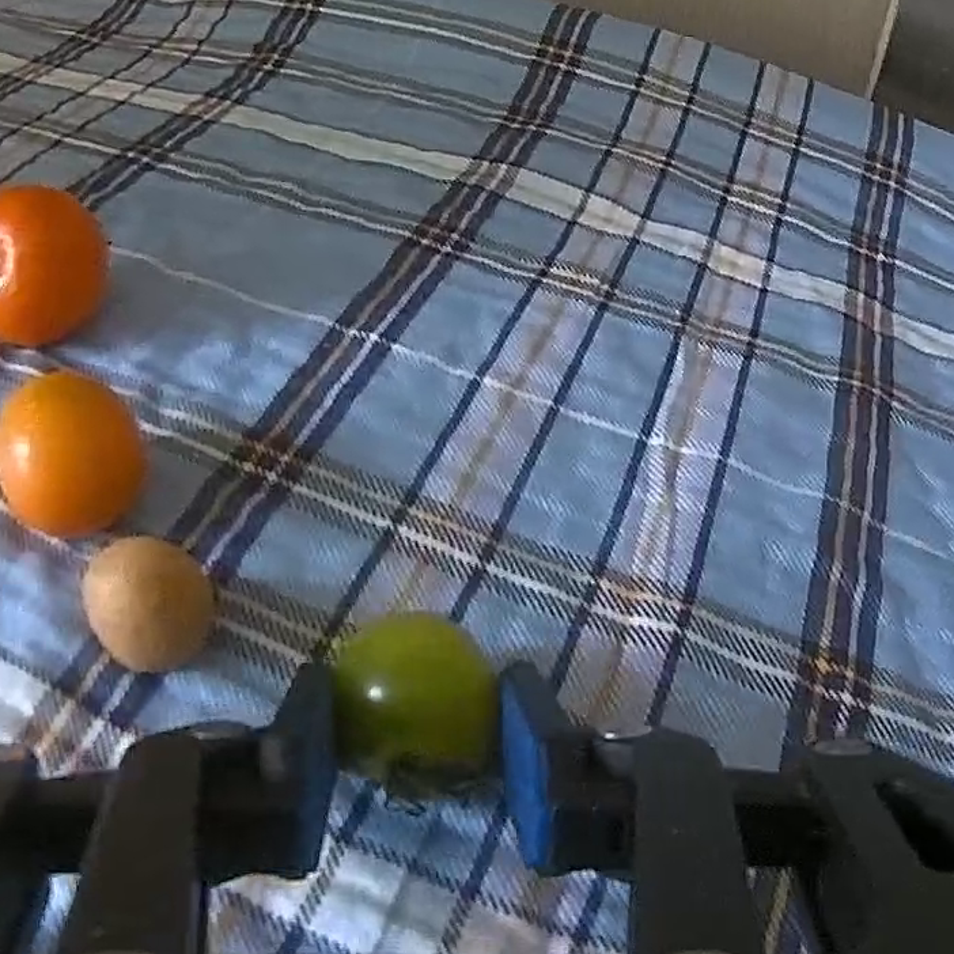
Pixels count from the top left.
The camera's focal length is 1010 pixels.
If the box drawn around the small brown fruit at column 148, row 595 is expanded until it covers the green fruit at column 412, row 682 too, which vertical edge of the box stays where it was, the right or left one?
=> Left
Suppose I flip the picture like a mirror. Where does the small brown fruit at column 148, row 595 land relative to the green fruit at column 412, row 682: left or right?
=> Right
